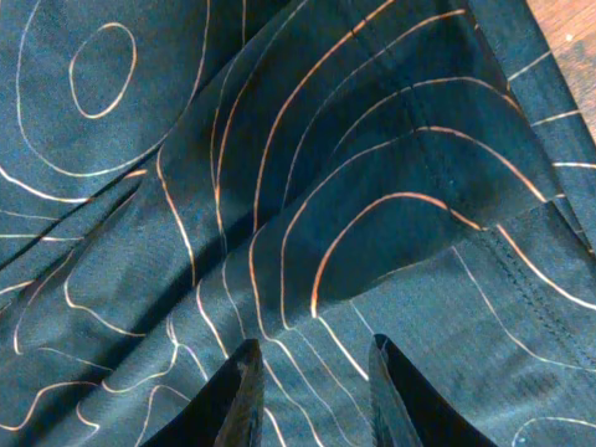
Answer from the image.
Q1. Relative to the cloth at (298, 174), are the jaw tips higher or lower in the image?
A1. The jaw tips are lower in the image.

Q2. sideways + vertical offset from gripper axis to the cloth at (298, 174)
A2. Shift 0.4cm left and 3.9cm up.

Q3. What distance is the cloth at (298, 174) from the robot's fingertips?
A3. It measures 4.8cm.

